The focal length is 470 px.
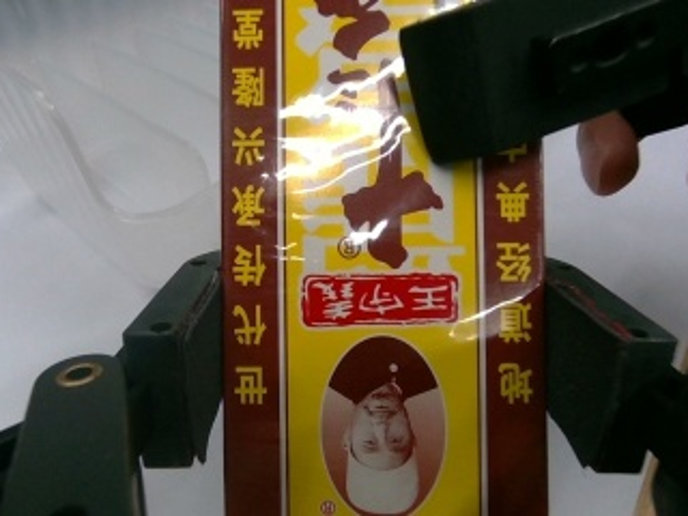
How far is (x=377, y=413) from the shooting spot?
0.262 ft

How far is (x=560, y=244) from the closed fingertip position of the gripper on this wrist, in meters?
0.160

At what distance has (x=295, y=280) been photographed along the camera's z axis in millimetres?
79

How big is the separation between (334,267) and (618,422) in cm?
4.7

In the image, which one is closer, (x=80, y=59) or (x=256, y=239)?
(x=256, y=239)

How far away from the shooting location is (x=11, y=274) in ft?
0.668

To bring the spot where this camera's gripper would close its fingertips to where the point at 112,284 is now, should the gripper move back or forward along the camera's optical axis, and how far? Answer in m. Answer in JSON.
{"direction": "forward", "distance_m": 0.088}

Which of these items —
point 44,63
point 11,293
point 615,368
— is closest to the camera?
point 615,368

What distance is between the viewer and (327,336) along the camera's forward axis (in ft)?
0.262

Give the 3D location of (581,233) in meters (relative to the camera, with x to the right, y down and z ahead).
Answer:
(0.122, -0.013, 0.243)

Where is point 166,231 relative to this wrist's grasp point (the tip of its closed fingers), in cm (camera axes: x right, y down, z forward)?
(-7.0, -1.7, 5.2)

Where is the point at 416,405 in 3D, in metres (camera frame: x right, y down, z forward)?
(0.012, 0.025, 0.080)

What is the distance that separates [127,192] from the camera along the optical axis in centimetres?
23.4

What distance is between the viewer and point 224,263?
8.0cm

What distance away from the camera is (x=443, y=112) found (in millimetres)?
75

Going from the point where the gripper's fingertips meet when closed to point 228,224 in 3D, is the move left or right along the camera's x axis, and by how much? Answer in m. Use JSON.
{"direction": "left", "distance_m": 0.026}

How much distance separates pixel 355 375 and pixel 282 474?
0.068 ft

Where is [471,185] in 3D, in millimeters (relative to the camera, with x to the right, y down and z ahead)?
(21, -12, 79)

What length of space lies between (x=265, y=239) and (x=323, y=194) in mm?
12

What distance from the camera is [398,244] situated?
79mm

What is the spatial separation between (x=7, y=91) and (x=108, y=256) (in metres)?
0.077

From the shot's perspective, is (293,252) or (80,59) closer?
(293,252)

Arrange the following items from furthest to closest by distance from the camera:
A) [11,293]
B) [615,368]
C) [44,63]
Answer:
[44,63], [11,293], [615,368]

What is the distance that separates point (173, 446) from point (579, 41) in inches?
3.41

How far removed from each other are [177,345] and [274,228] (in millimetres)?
25

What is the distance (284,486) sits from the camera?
79 millimetres

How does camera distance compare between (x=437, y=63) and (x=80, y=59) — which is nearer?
(x=437, y=63)
